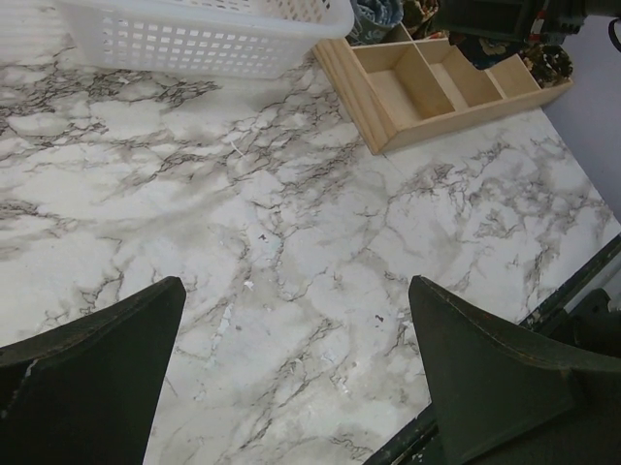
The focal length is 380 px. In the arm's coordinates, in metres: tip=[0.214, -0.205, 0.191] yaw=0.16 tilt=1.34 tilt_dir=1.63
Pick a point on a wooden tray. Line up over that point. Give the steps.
Wooden tray: pixel (408, 91)
Going straight down, the gripper lands at: (212, 351)
Gap right in the picture ≈ 0.216 m
Gap up in the picture ≈ 0.349 m
Picture right, in the arm's axes = (cos(yaw), sin(yaw)) = (cos(0.16), sin(0.16)) = (0.987, 0.159)
Picture up, in the arm's axes = (-sin(yaw), cos(yaw)) = (-0.159, 0.987)
Move = gap right * picture right + gap up * picture up = 0.216 * (0.987, 0.159) + 0.349 * (-0.159, 0.987) = (0.158, 0.379) m
New position = tip + move = (0.214, -0.205) + (0.158, 0.379) = (0.372, 0.174) m
Distance to move = sqrt(0.158^2 + 0.379^2) = 0.411 m
Lined up to begin with (within 0.02 m)? 0.411 >= 0.02, so no
